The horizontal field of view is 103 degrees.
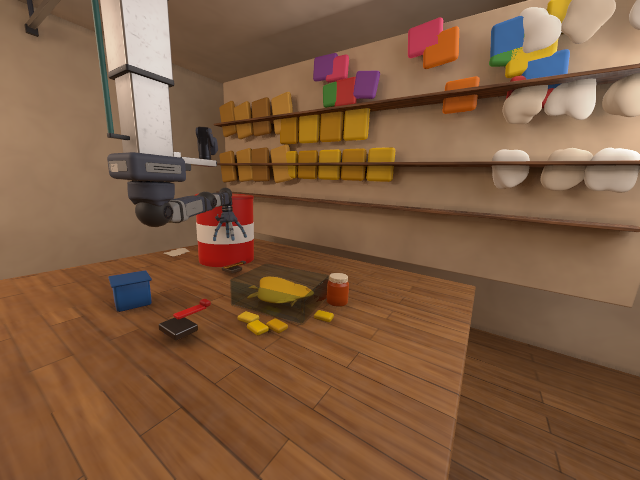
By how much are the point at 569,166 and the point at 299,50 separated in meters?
2.506

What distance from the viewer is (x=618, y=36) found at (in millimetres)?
1215

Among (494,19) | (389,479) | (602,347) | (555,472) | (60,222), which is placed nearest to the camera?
(389,479)

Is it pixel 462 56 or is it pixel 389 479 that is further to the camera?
pixel 462 56

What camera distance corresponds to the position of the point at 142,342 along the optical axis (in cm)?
84.4

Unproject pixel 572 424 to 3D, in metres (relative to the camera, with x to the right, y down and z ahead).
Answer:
(1.451, 1.060, 1.458)

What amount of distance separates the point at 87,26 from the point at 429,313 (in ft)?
12.119

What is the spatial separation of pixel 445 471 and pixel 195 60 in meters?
3.867

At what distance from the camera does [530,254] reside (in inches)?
60.02

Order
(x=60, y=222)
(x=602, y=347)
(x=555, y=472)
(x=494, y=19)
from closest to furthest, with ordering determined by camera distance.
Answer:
(x=555, y=472), (x=494, y=19), (x=602, y=347), (x=60, y=222)

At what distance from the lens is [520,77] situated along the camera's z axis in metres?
1.361

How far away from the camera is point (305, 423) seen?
23.07 inches

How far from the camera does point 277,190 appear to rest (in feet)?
8.346

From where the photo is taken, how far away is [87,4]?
2.033 metres

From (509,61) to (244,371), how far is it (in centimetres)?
194.4

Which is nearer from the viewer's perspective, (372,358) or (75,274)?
(372,358)

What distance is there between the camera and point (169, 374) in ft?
2.337

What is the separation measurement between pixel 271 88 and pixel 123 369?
8.043 feet

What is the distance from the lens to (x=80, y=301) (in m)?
1.094

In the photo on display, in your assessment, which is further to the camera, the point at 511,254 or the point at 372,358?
the point at 511,254

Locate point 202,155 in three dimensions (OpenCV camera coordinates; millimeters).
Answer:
(-450, -324, 971)

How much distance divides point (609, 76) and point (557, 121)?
9.24 inches

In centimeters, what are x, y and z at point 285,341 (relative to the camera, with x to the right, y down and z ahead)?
(-12.0, 35.4, 88.5)
